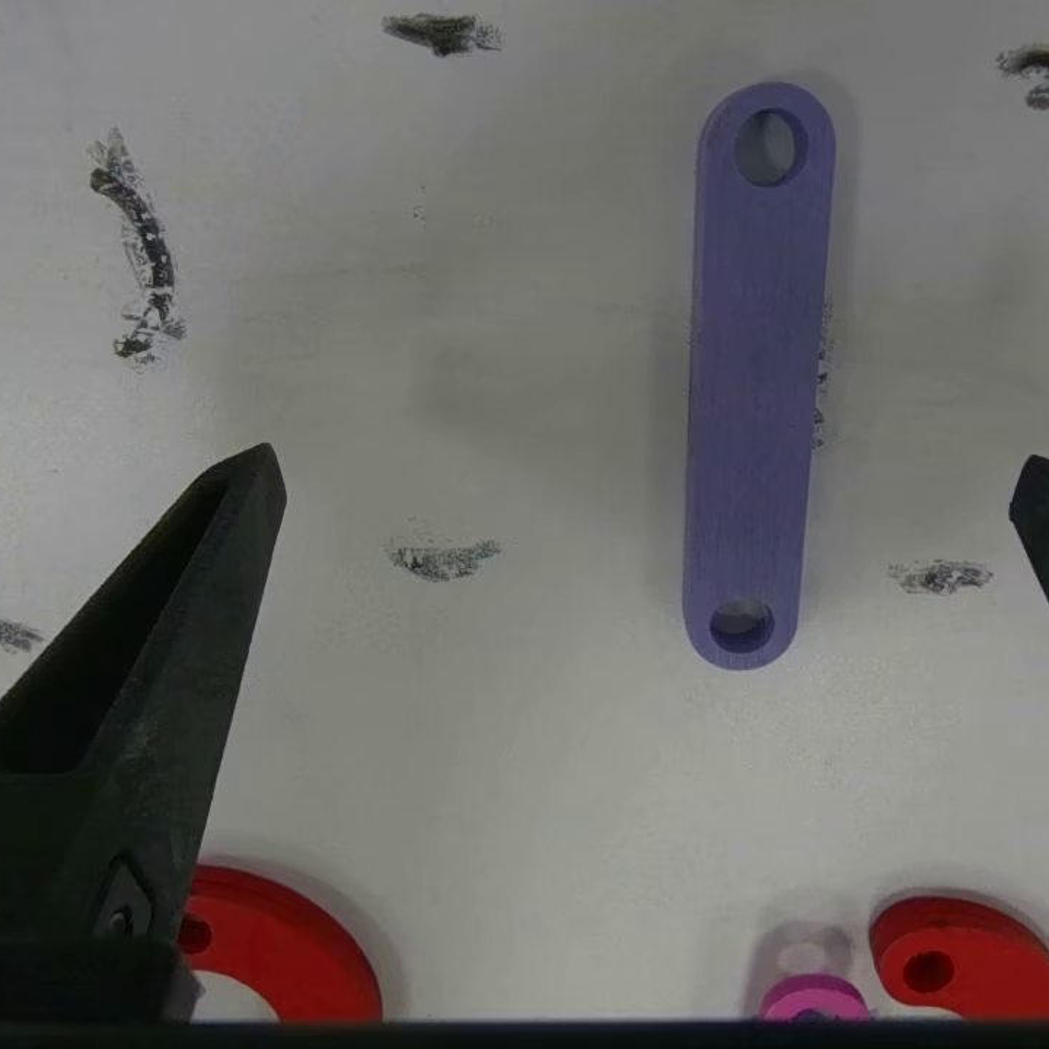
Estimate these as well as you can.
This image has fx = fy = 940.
Prompt: The short purple bar: how wide in inches? Digits only.
Response: 0.8

Prompt: How long is the short purple bar in actual size in inches? Digits only.
Response: 3.5

Prompt: depth of the short purple bar
Measure in inches. Digits only.
Response: 5.5

